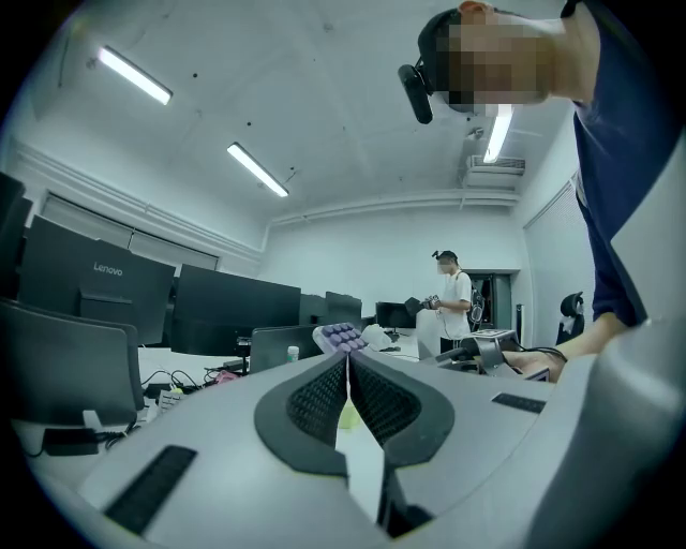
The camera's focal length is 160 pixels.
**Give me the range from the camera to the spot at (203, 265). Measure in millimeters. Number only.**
2572

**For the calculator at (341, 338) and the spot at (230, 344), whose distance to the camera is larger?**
spot at (230, 344)

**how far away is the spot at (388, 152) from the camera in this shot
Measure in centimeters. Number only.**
213.4

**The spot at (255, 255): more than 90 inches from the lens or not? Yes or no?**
yes

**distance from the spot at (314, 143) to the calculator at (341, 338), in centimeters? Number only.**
277.5

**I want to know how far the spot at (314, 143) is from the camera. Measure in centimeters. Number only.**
203.9

